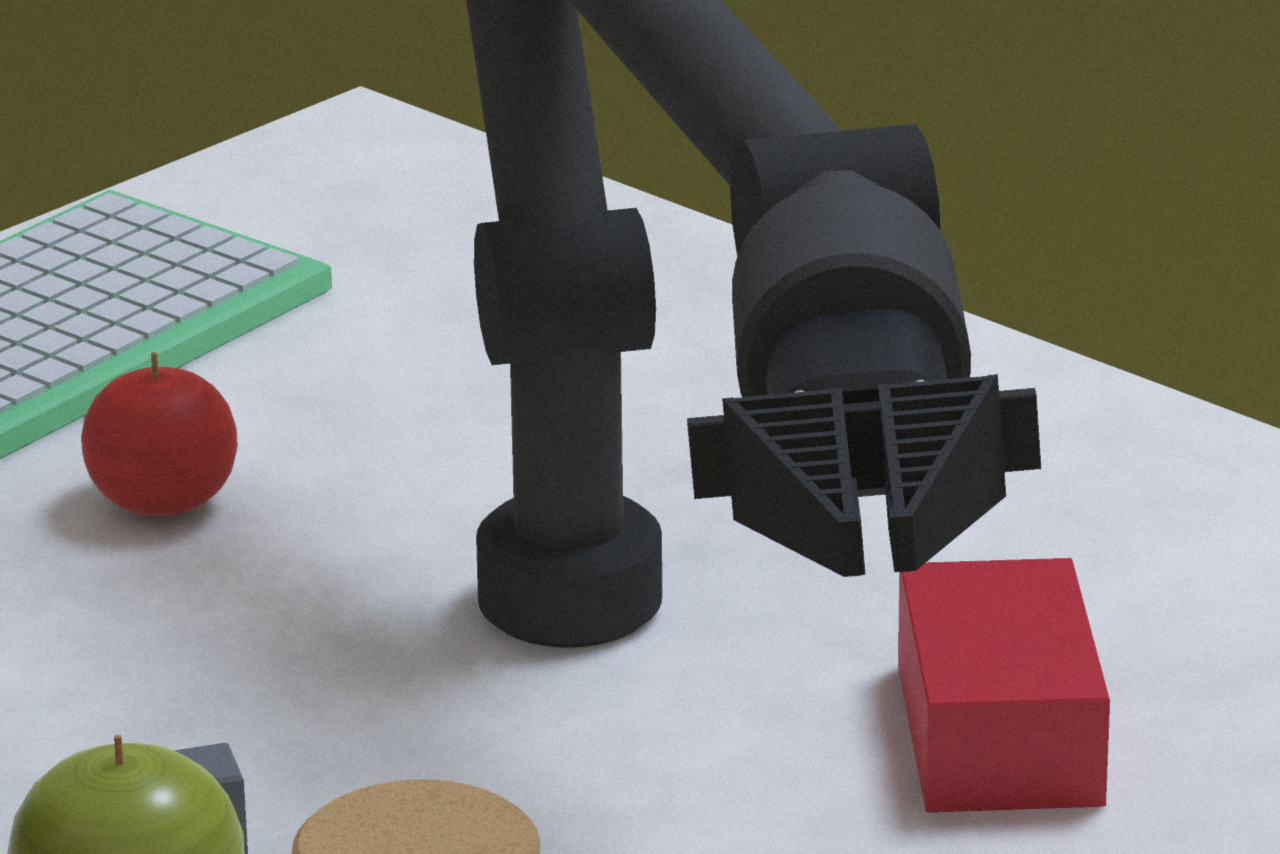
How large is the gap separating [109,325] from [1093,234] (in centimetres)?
202.4

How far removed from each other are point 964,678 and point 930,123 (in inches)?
98.00

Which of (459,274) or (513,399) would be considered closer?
(513,399)

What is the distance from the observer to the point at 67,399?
75.63 inches

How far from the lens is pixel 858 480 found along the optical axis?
135.6 centimetres

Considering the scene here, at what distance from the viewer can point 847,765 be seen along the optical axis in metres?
1.685

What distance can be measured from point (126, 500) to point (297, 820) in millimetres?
225

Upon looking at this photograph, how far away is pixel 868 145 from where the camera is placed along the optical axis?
1.530m

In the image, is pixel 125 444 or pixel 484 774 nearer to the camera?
pixel 484 774

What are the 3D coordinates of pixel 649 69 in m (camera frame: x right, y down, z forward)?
(0.003, -0.121, 1.618)

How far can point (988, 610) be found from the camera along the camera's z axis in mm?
1694

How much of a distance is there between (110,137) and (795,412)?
111.12 inches

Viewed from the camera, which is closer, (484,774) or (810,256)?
(810,256)

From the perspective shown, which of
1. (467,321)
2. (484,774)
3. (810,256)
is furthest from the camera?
(467,321)

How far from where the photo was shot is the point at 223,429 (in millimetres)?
1839

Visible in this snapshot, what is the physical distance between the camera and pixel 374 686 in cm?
173.8

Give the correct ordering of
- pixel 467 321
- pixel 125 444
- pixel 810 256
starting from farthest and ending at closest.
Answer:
1. pixel 467 321
2. pixel 125 444
3. pixel 810 256

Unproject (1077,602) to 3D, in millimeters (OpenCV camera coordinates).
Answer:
(155, 62, 1698)

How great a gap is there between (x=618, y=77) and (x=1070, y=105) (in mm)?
398

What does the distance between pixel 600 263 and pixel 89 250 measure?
397 millimetres

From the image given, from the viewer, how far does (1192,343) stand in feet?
12.215

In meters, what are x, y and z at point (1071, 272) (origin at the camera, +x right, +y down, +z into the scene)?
(0.346, -0.124, 3.841)

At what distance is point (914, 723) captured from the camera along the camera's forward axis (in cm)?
168.7
